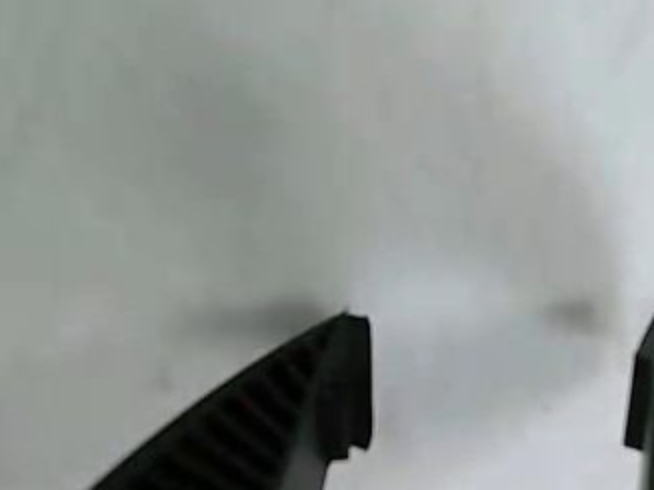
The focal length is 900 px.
3D distance between the spot at column 39, row 65 and the spot at column 329, row 43 - 4 centimetres
the spot at column 431, row 233 distance from lens - 14 centimetres
camera-to-spot at column 403, row 295 distance - 14 centimetres
the spot at column 39, row 65 depth estimate - 13 centimetres
